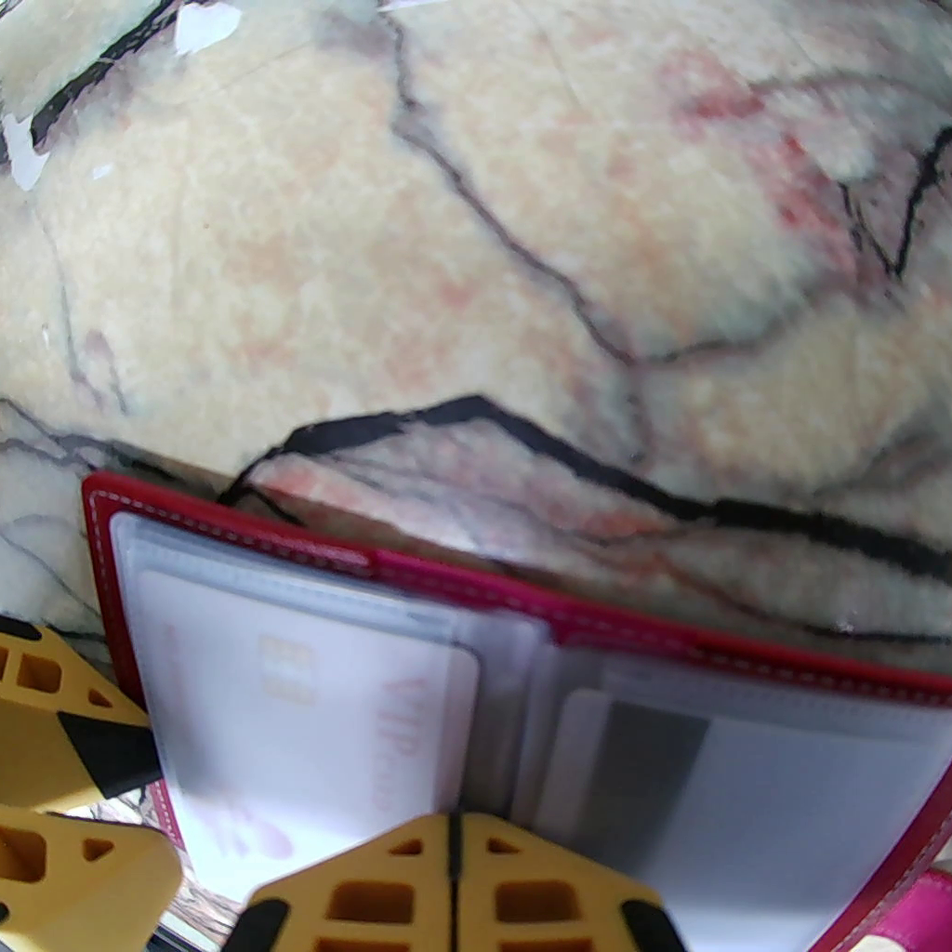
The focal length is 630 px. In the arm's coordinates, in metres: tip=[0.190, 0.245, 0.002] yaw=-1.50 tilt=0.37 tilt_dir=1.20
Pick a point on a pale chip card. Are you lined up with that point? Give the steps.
Pale chip card: pixel (313, 723)
Spot straight below the gripper: (478, 781)
Error right in the picture ≈ -0.024 m
Error up in the picture ≈ 0.012 m
Picture right, in the arm's axes = (cos(yaw), sin(yaw)) = (cos(-1.50), sin(-1.50)) = (0.071, -0.997)
Picture up, in the arm's axes = (-sin(yaw), cos(yaw)) = (0.997, 0.071)
Move = error right × picture right + error up × picture up = -0.024 × (0.071, -0.997) + 0.012 × (0.997, 0.071) = (0.010, 0.025) m
New position = tip + move = (0.190, 0.245) + (0.010, 0.025) = (0.200, 0.270) m
Distance to move = √(0.010² + 0.025²) = 0.027 m
Lined up (within 0.02 m)? 0.027 ≥ 0.02, so no
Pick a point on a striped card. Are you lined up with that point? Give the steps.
Striped card: pixel (646, 771)
Spot straight below the gripper: (478, 781)
Error right in the picture ≈ 0.025 m
Error up in the picture ≈ 0.016 m
Picture right, in the arm's axes = (cos(yaw), sin(yaw)) = (cos(-1.50), sin(-1.50)) = (0.071, -0.997)
Picture up, in the arm's axes = (-sin(yaw), cos(yaw)) = (0.997, 0.071)
Move = error right × picture right + error up × picture up = 0.025 × (0.071, -0.997) + 0.016 × (0.997, 0.071) = (0.018, -0.024) m
New position = tip + move = (0.190, 0.245) + (0.018, -0.024) = (0.208, 0.221) m
Distance to move = √(0.018² + (-0.024)²) = 0.030 m
Lined up (within 0.02 m)? 0.030 ≥ 0.02, so no
